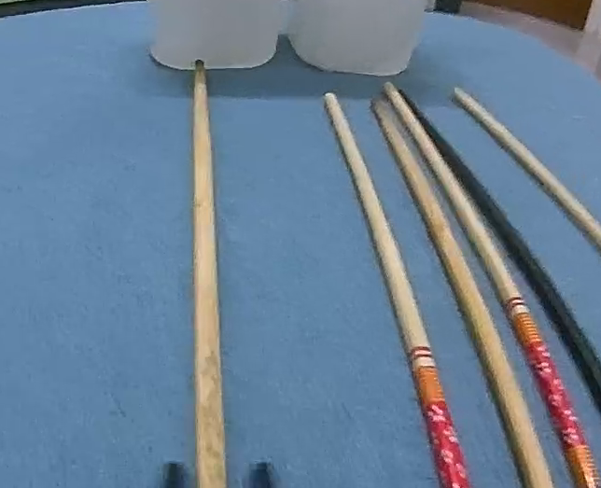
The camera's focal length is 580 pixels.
> Which is nearer in depth, the point at (130, 288) or the point at (185, 143)?
the point at (130, 288)
> Quick one: depth of the point at (465, 314)? (Unit: metres)
approximately 0.172 metres
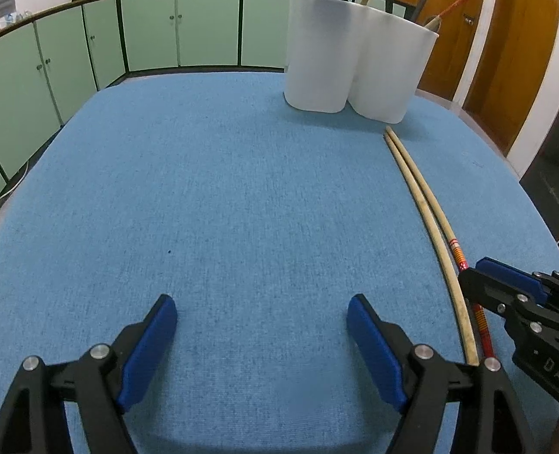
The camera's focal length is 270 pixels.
> Which is nearer in depth, the point at (155, 98) or the point at (185, 362)?
the point at (185, 362)
> Quick one: depth of the point at (366, 341)? (Unit: metres)
approximately 0.094 metres
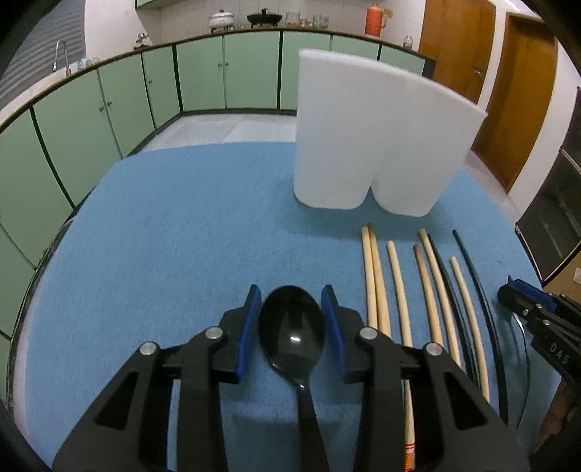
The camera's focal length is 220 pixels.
> Which is nearer in depth, the point at (452, 227) or the point at (170, 125)?
the point at (452, 227)
> Quick one: depth of the point at (358, 395)? (Unit: metres)
approximately 0.097 metres
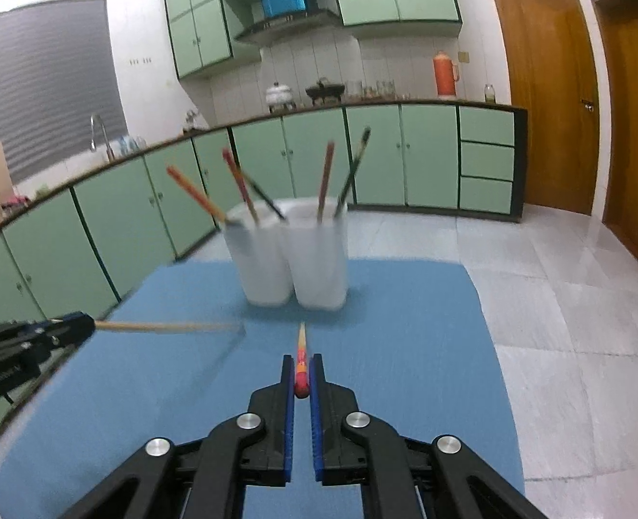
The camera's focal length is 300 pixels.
> Which is nearer in depth, the point at (456, 154) or the point at (447, 331)?
the point at (447, 331)
> Quick one: depth of the point at (450, 107)? (Unit: metres)
approximately 1.529 metres
